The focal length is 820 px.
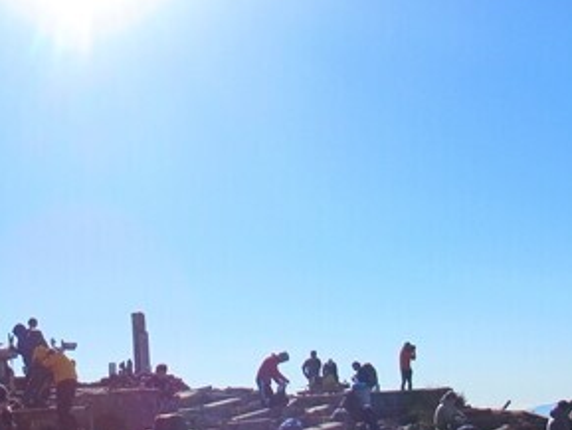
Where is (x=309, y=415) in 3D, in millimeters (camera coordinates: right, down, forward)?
(487, 4437, 18217)

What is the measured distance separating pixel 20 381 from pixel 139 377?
308 cm

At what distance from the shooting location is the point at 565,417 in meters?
16.4

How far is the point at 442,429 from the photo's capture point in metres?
17.4

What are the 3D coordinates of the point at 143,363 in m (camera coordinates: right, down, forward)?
(-4.03, 4.23, 22.81)

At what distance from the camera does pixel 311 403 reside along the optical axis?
20.4 m

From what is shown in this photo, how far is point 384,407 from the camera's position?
21863 millimetres

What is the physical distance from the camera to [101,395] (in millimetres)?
14984

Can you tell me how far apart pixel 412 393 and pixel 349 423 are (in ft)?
17.4

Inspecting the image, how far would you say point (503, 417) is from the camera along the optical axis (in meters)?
20.5

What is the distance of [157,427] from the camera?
223 inches

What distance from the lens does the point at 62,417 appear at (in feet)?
44.0

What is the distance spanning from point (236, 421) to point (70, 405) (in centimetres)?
389

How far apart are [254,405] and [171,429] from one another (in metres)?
14.0

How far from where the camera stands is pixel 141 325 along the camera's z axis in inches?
921

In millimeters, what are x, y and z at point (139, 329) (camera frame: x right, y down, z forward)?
(-4230, 3349, 23313)
